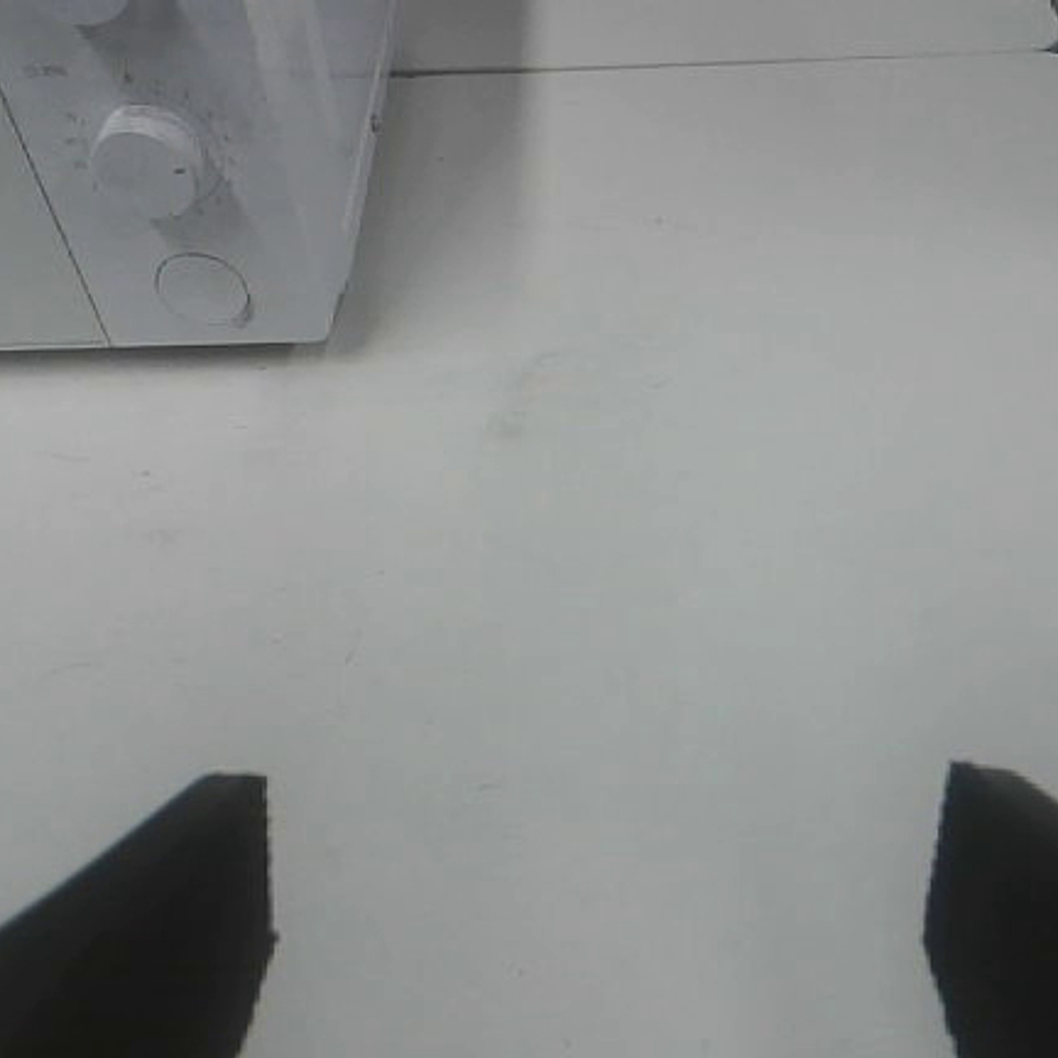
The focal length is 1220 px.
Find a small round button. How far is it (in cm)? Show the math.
Position in the image: (199, 287)
Endpoints: (157, 288), (246, 288)
Size in pixels = 246 - 157 = 89 px
Real size ~ 3.5 cm
Distance from the camera = focal length * real size / size in pixels = 1220 * 3.5 / 89 = 48.0 cm
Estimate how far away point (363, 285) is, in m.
0.567
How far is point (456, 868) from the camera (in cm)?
38.1
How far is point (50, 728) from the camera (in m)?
0.418
